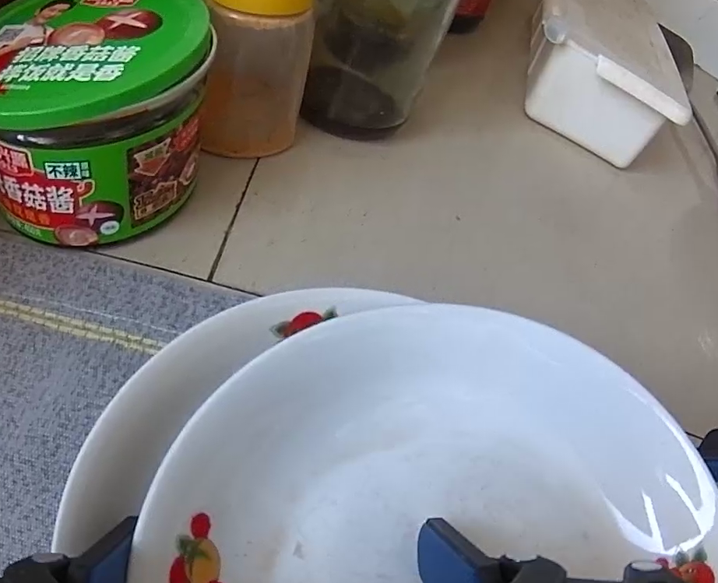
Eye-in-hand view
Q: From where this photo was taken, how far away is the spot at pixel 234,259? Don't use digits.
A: Twenty-four centimetres
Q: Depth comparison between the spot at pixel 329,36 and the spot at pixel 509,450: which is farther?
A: The spot at pixel 329,36
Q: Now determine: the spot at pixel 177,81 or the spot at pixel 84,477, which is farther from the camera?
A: The spot at pixel 177,81
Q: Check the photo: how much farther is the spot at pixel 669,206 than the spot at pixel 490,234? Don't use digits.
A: Nine centimetres
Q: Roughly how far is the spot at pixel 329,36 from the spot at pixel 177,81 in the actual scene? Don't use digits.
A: Eleven centimetres
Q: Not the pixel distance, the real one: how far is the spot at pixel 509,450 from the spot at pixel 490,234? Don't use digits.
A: Fifteen centimetres
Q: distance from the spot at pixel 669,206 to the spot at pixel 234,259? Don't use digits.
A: Thirty-two centimetres
